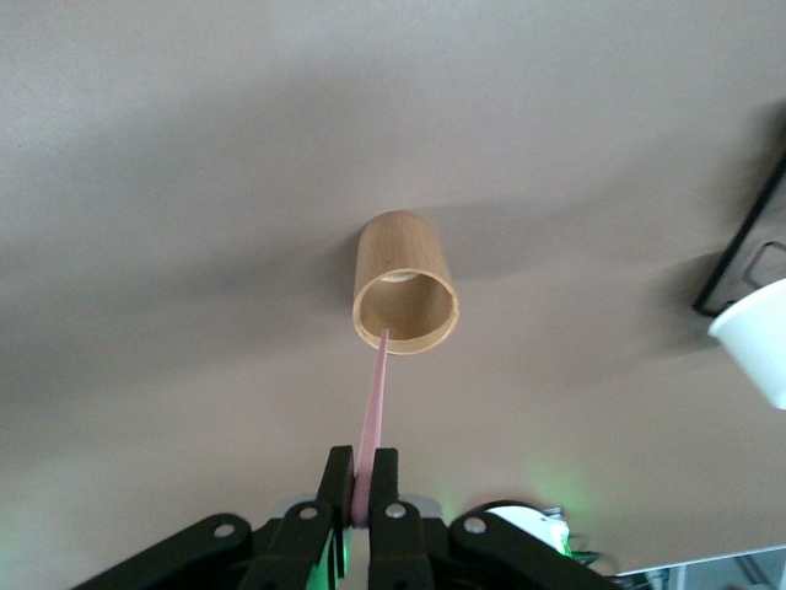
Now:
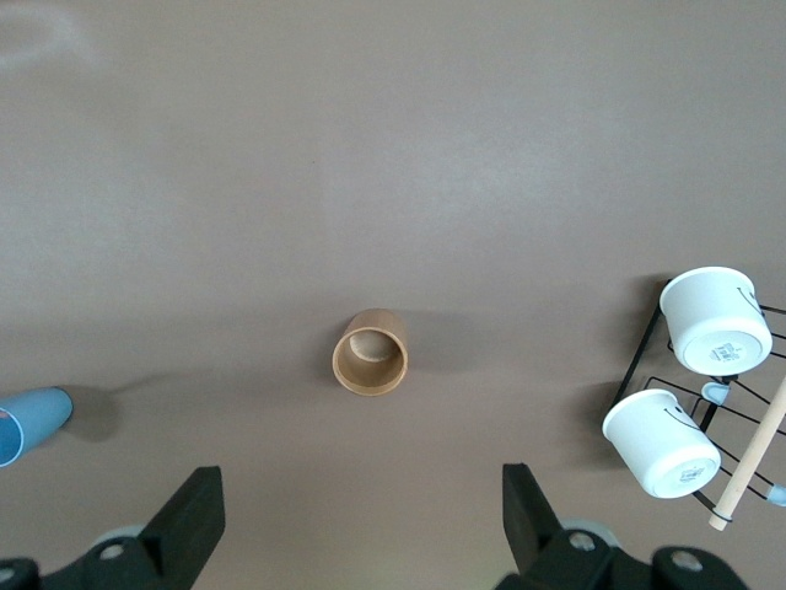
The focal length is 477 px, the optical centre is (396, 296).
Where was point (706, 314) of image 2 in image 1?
out of view
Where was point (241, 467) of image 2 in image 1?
[266, 414]
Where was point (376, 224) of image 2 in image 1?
[371, 87]
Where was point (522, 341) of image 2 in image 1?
[595, 221]
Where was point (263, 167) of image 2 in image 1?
[174, 22]
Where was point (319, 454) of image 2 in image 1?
[353, 388]
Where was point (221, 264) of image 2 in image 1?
[163, 188]
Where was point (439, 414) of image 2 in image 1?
[490, 325]
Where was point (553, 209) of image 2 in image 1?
[646, 14]
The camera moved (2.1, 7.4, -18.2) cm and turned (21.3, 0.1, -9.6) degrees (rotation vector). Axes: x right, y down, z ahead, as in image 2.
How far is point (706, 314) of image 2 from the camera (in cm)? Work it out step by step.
Same point in image 1: out of view, so can't triangulate
Depth ≈ 49.2 cm
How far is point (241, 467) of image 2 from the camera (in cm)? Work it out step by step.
Same point in image 1: (266, 414)
Lens distortion: small
Corrected for the turn = (266, 414) rotated by (-21.3, -0.1, 9.6) degrees = (204, 601)
Disparity in y = 601 − 467 = 134 px
Pixels from centre = 601 − 296 = 305 px
Depth = (focal length × move down − pixels from centre × move ahead) ÷ disparity = (477 × 7.4 − 305 × (-18.2)) ÷ 134 = (3529.8 − (-5551)) ÷ 134 = 9080.8 ÷ 134 = 67.8 cm
